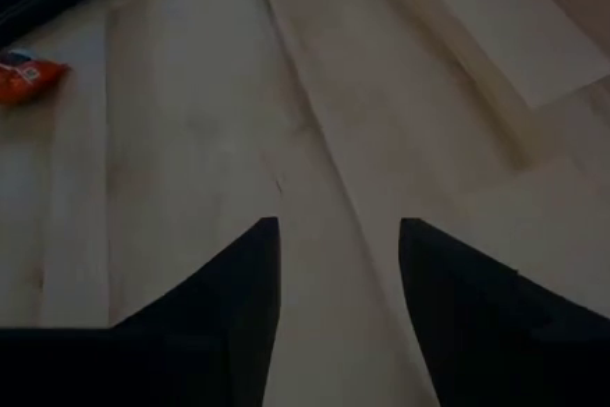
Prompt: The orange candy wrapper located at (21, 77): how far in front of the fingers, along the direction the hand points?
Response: 0.241m.

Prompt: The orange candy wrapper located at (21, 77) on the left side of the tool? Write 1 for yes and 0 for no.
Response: 1

